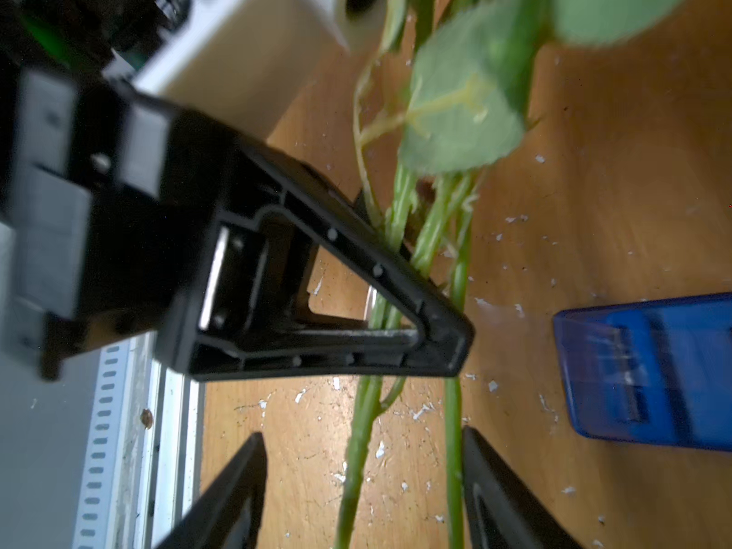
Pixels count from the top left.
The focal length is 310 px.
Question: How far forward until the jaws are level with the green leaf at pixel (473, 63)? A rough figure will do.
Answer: Close to 2 cm.

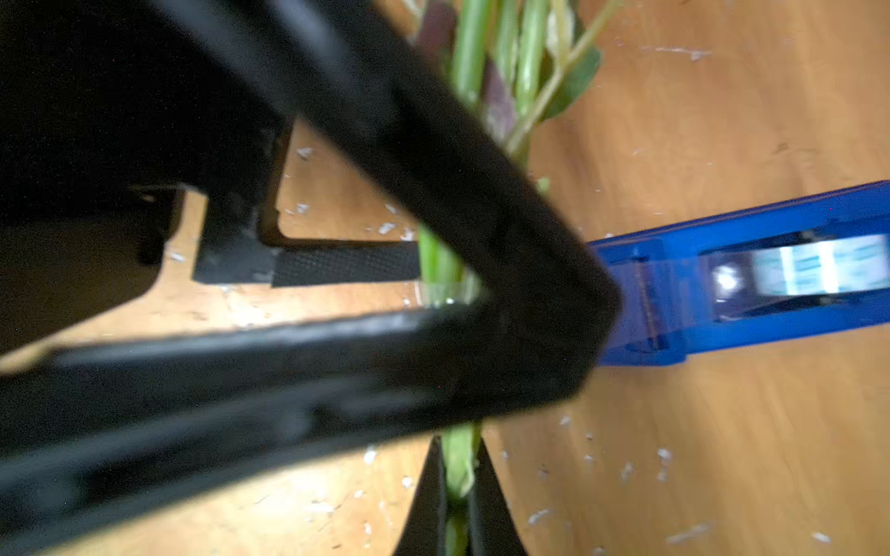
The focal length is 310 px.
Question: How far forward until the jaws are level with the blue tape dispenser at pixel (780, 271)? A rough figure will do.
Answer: Close to 6 cm.

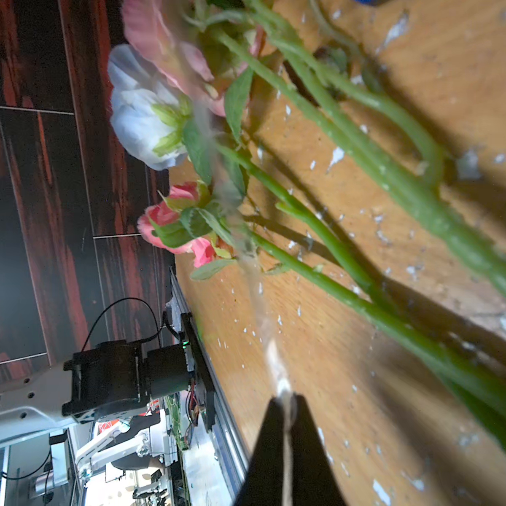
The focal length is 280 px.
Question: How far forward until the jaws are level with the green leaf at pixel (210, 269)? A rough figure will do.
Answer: Close to 11 cm.

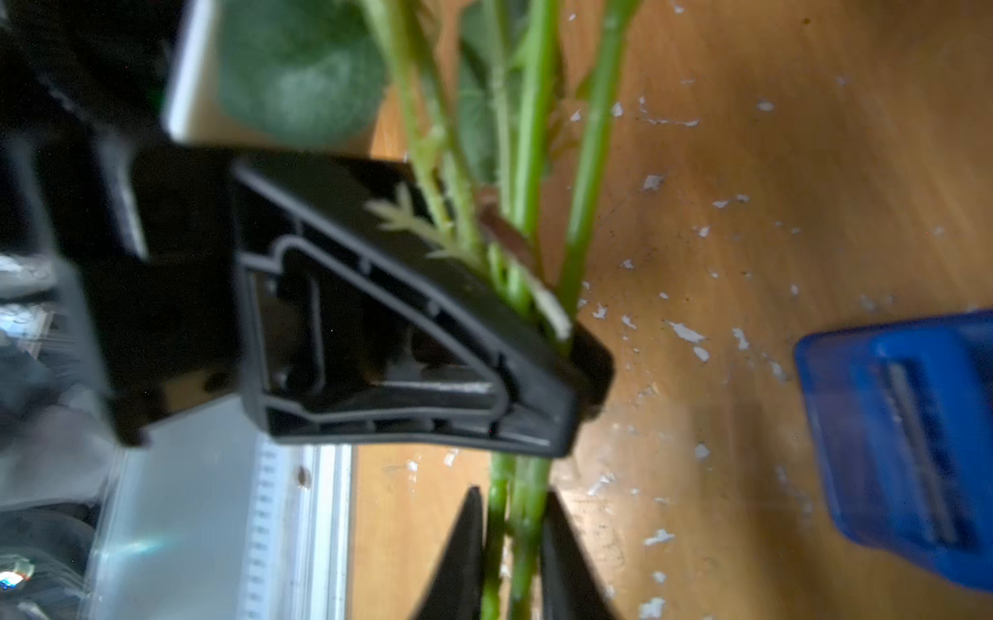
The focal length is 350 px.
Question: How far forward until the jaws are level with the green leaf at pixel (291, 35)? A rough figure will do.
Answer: Close to 2 cm.

